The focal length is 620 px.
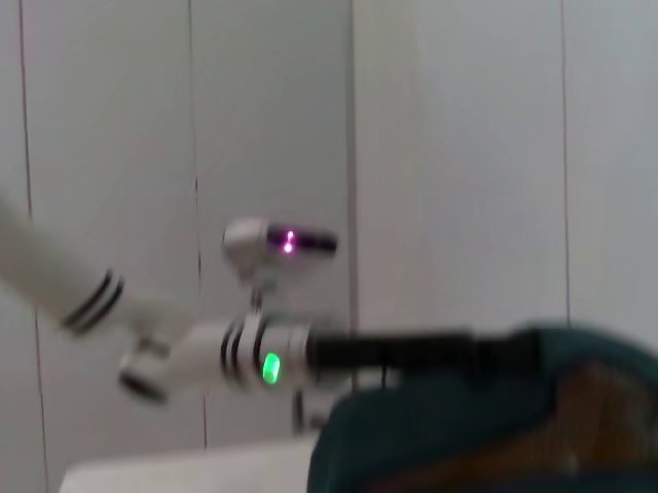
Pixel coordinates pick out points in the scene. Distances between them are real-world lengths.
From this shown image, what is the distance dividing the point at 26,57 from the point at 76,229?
39.2 centimetres

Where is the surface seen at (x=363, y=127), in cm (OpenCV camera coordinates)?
(6.2, -27.4, 140.6)

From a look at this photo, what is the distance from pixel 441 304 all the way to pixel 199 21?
87.7cm

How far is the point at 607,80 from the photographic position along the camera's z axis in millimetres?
660

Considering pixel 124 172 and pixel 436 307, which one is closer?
pixel 436 307

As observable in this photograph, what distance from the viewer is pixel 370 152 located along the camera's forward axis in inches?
53.68

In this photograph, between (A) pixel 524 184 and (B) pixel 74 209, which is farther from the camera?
(B) pixel 74 209

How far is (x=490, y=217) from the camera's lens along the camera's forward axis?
2.907 ft

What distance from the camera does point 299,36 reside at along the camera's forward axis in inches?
57.90

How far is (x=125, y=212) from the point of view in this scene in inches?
56.11

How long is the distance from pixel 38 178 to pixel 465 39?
38.65 inches

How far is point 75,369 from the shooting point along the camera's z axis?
4.704 ft

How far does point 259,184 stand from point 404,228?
1.422 feet

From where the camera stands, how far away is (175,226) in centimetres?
144.4

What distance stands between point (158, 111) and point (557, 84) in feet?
3.171

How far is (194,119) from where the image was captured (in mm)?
1441

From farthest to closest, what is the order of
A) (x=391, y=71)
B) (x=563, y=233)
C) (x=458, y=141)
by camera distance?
(x=391, y=71)
(x=458, y=141)
(x=563, y=233)

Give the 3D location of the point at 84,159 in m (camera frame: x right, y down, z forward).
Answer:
(-0.563, -0.200, 1.406)

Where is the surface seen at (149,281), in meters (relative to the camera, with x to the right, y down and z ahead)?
(-0.430, 0.077, 1.441)

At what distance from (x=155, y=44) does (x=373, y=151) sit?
0.556 m

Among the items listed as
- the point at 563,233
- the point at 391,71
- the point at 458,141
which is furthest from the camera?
the point at 391,71

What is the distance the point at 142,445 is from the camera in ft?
4.815
